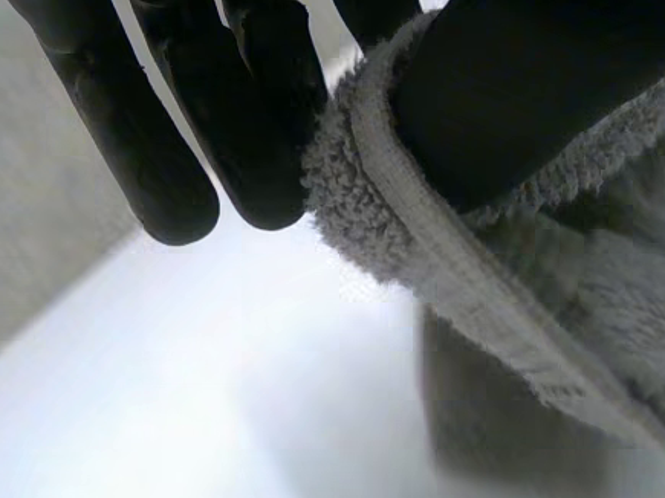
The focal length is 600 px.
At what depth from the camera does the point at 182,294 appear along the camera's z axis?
54.4 cm

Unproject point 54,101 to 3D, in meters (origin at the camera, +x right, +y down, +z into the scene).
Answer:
(-0.300, -0.159, 0.644)

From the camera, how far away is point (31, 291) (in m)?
0.689

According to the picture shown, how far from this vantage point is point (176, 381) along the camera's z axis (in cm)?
45.6

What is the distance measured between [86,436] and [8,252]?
0.299m

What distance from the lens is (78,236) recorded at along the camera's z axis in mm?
697

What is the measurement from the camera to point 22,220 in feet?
2.178

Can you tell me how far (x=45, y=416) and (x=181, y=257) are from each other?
184mm

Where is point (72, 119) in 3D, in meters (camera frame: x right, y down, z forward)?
(-0.286, -0.142, 0.658)

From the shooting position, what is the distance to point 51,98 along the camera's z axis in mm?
642

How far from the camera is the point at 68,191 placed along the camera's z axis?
2.222ft

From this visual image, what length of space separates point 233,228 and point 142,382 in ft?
0.557

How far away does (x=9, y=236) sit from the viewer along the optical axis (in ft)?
2.174

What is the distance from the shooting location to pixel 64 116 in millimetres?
654

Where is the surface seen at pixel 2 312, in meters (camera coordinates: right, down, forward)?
(-0.374, 0.072, 0.682)
